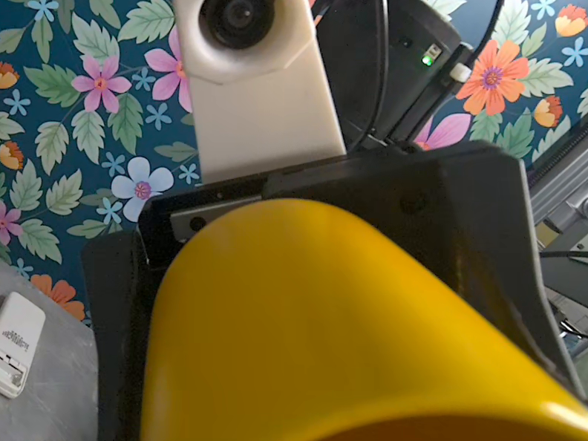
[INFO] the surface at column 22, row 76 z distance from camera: 58.2 centimeters
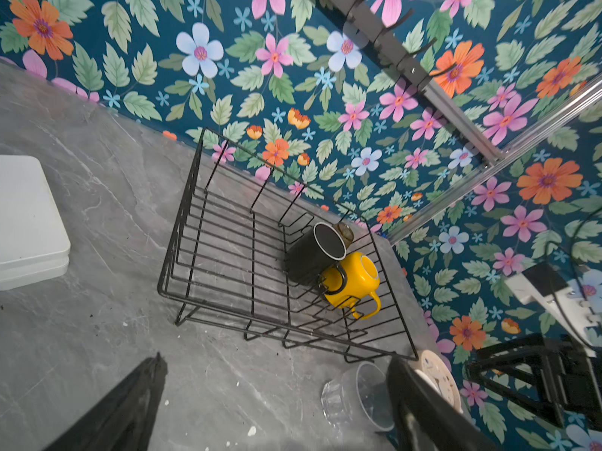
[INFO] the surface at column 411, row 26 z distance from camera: 53.7 centimeters
